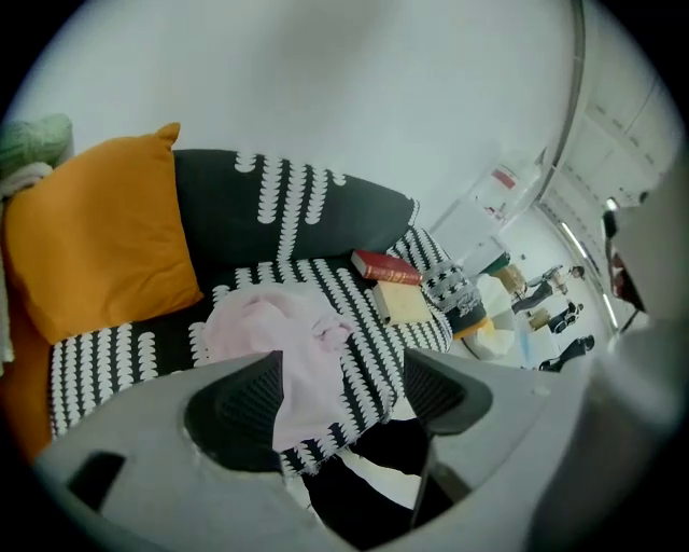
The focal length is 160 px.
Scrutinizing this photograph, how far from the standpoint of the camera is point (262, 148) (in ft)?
1.04

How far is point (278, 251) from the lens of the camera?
0.48 metres

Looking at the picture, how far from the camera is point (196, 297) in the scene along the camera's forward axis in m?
0.32

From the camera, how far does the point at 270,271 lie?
1.617 feet

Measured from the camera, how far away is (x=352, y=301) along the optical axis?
52.9 cm

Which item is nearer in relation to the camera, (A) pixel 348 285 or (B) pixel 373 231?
(A) pixel 348 285

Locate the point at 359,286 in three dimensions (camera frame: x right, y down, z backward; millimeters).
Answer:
(55, 48, -588)

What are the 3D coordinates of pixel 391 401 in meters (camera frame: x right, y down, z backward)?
(0.128, 0.347, -0.363)

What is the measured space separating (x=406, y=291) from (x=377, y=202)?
1.192ft

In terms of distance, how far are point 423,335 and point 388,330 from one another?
0.606ft

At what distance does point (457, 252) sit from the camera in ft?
3.27

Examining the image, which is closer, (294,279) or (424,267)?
(294,279)

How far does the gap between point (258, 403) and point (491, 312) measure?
7.197 feet

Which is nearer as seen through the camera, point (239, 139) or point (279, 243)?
point (239, 139)

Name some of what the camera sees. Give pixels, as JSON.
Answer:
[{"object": "cloth", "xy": [290, 334]}]

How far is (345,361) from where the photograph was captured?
0.39 metres

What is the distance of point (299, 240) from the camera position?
0.50 meters

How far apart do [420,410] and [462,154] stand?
1033 millimetres
